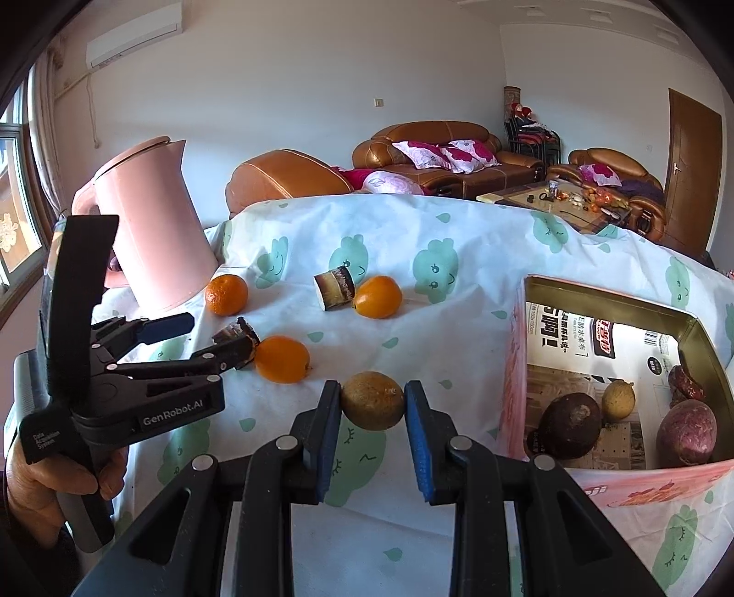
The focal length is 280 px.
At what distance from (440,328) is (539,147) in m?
3.945

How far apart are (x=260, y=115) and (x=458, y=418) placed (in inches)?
96.02

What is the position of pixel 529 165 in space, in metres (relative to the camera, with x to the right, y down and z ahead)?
(1.842, -1.752, 2.539)

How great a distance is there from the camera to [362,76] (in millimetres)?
1932

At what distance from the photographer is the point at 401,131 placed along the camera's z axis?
7.360 feet

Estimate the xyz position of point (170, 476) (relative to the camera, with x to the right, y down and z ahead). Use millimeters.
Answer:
(-133, 106, 129)

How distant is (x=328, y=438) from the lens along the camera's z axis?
0.085 meters

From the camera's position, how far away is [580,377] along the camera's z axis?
16.0 centimetres

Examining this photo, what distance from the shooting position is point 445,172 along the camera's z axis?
1.937 m

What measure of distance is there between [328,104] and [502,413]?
266.6 centimetres

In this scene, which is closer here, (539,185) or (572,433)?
(572,433)

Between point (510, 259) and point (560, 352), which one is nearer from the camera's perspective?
point (560, 352)

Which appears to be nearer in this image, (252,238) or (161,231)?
(161,231)

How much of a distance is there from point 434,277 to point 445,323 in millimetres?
57

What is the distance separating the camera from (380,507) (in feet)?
0.397

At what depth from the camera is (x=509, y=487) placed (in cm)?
6.1

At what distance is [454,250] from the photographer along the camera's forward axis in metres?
0.248

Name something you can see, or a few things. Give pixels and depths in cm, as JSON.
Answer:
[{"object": "pink tin box", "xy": [609, 299], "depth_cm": 16.5}, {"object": "small brown-green round fruit", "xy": [371, 400], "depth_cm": 10.8}]
